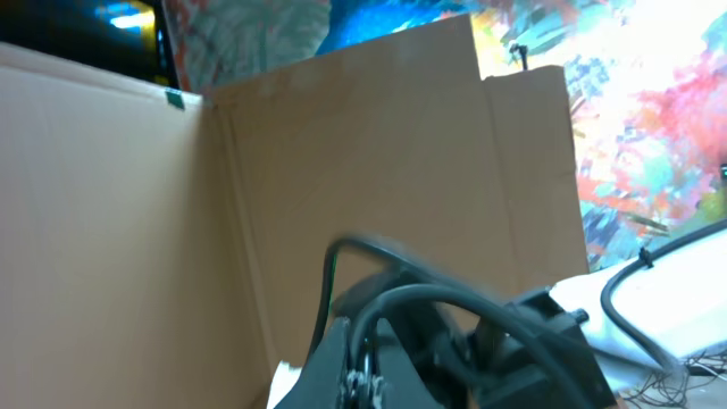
Can you see whether the surface at (536, 309) or the surface at (656, 107) is farther from the camera?
Answer:
The surface at (656, 107)
Can you see whether the surface at (132, 23) or the surface at (319, 142) is farther from the camera?
Answer:
The surface at (132, 23)
Can you see whether the surface at (549, 165) or the surface at (595, 151) is farther from the camera?
Answer:
The surface at (595, 151)
Tell me the distance between the surface at (549, 165) and the surface at (445, 185). (in inches)
Answer:
8.4 in
